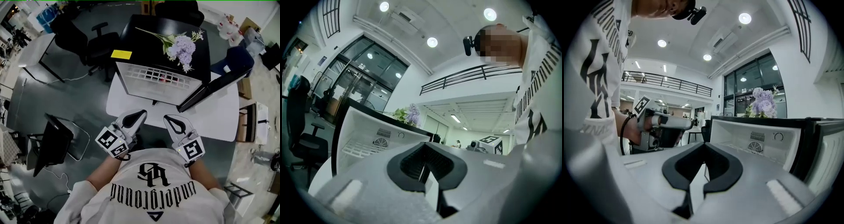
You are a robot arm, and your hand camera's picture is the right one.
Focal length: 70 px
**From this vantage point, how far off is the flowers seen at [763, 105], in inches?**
Maybe 6.8 in.

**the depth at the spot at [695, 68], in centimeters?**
It's roughly 470.1 cm from the lens.

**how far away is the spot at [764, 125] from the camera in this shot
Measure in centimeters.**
15.0 cm from the camera.

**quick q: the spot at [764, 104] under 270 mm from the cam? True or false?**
True

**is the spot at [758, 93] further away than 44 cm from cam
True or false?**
False

